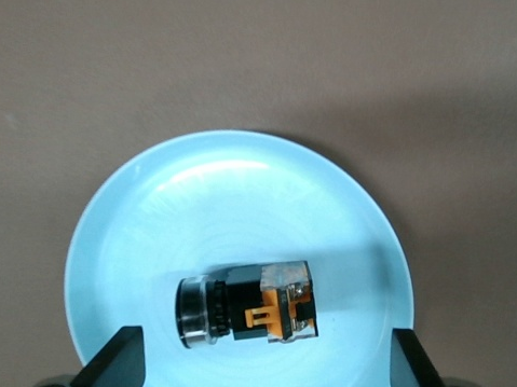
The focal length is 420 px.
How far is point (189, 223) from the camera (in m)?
0.223
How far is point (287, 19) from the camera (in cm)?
21.2
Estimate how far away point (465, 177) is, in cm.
21.4
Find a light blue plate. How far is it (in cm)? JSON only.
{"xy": [209, 199], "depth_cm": 21.9}
